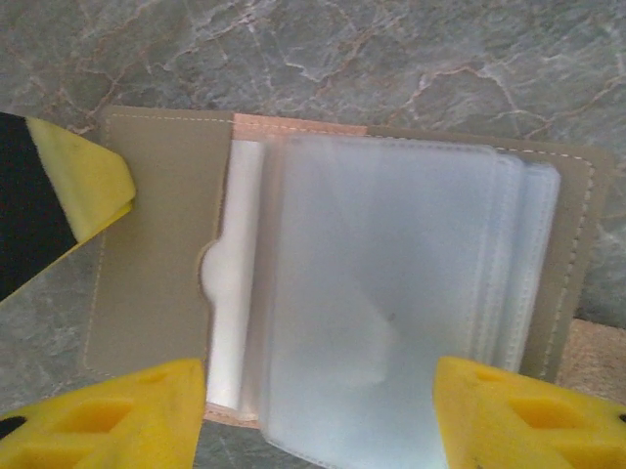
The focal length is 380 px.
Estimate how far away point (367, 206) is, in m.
0.097
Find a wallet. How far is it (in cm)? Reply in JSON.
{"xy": [318, 258], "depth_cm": 10.4}
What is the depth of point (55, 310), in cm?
16.8
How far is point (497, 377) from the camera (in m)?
0.078
